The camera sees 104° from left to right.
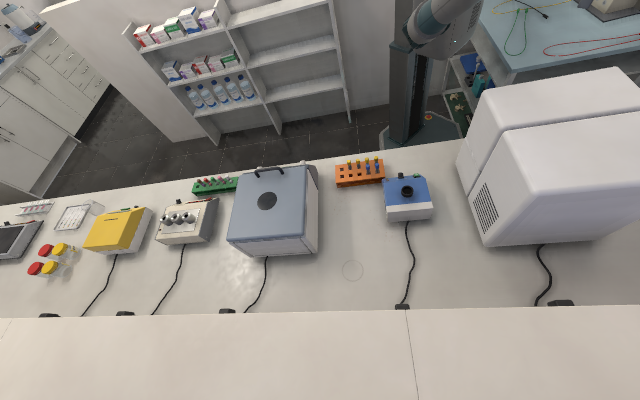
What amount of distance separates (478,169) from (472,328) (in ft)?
1.486

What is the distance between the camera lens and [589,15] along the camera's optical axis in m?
1.229

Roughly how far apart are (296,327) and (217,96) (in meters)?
2.164

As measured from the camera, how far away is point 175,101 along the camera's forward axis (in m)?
2.360

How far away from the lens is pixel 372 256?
0.840 metres

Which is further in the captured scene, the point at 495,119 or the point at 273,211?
the point at 273,211

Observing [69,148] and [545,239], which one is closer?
[545,239]

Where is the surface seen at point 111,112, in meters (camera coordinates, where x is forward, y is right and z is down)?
(3.520, -2.924, -1.227)

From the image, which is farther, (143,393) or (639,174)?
(143,393)

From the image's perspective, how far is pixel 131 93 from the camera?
2.288 m

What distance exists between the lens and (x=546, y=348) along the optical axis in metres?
0.471

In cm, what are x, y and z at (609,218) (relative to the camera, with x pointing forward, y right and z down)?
(58.5, 67.5, 4.3)

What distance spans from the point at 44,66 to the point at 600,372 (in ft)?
16.206

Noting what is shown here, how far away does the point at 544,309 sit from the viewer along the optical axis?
500 millimetres

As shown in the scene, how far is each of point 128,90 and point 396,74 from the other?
2.342 meters

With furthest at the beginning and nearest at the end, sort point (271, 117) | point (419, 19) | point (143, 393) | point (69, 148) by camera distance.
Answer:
1. point (69, 148)
2. point (271, 117)
3. point (419, 19)
4. point (143, 393)

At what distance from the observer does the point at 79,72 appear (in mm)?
3366

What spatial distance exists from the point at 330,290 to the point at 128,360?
564 mm

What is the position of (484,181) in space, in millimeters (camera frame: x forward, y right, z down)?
(708, 464, -52)

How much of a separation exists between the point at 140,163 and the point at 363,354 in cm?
315.8

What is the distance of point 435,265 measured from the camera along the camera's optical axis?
782mm

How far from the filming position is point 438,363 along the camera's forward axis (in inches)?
19.53

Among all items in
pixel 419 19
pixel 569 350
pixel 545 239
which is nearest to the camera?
pixel 569 350
